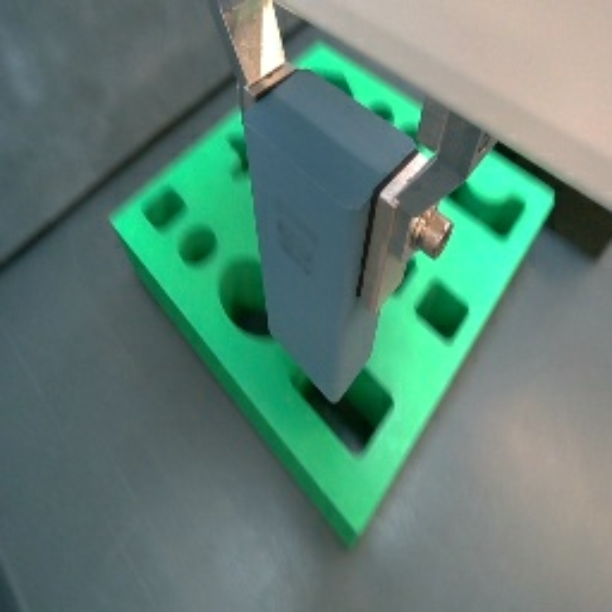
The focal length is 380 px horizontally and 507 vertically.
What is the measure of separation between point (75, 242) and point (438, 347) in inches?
12.05

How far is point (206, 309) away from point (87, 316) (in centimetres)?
12.5

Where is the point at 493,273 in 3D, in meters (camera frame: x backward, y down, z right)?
(-0.242, -0.017, 0.127)

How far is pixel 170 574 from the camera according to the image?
0.220 metres

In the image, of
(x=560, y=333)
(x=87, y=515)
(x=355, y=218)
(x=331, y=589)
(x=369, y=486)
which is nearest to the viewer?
(x=355, y=218)

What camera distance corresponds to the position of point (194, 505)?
0.235 metres

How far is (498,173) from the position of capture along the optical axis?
27.9cm

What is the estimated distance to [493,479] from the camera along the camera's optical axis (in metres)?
0.237

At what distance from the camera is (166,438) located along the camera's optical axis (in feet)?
0.832

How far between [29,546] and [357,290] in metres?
0.238

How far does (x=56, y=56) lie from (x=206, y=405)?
0.873 feet

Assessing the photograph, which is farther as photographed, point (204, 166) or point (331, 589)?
point (204, 166)

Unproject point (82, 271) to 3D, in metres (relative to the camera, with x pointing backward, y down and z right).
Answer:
(-0.315, -0.024, -0.183)

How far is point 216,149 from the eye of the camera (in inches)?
11.82

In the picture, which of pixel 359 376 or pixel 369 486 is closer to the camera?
pixel 369 486

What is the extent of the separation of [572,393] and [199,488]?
0.258 m

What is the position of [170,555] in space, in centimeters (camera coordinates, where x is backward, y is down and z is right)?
(-22.4, 11.2, -7.7)

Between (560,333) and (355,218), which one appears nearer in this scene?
(355,218)

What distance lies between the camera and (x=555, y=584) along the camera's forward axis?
212mm

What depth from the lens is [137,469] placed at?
246 mm

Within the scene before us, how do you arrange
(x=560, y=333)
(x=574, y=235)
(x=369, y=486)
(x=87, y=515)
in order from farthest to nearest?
(x=574, y=235) > (x=560, y=333) > (x=87, y=515) > (x=369, y=486)

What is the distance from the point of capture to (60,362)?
0.280 m

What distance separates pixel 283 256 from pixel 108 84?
0.295 m
